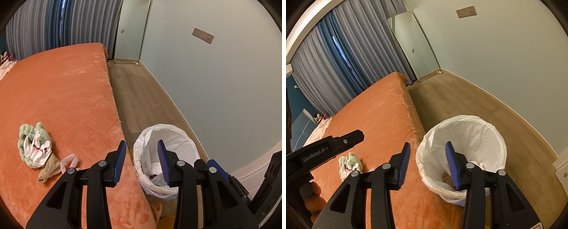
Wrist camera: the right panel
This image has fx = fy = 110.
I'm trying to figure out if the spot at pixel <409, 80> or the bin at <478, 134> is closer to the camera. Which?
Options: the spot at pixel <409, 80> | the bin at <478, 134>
the bin at <478, 134>
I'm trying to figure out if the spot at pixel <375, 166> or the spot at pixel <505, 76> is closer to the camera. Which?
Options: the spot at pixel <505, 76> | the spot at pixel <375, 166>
the spot at pixel <375, 166>
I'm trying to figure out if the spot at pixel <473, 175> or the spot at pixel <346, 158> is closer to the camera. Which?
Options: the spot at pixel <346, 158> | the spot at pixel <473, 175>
the spot at pixel <473, 175>
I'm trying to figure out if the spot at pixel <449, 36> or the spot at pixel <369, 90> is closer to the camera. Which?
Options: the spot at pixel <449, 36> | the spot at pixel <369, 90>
the spot at pixel <449, 36>
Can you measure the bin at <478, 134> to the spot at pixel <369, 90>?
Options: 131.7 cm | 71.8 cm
131.7 cm
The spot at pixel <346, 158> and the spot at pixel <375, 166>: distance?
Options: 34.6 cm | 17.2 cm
17.2 cm
